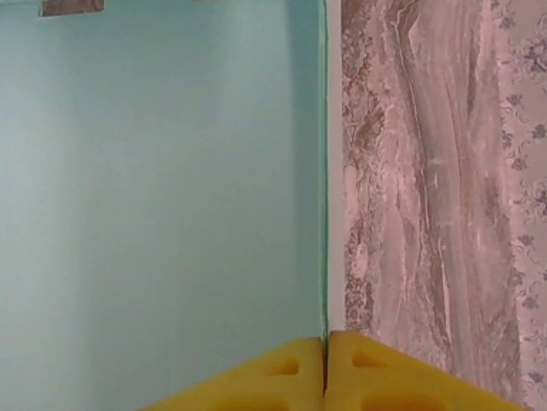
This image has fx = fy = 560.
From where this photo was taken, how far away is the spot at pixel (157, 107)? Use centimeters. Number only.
16.4
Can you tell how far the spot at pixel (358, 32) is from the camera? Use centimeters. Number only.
28.0
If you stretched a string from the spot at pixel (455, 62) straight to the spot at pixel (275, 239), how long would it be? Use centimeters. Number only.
25.1
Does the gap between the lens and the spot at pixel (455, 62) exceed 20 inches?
no
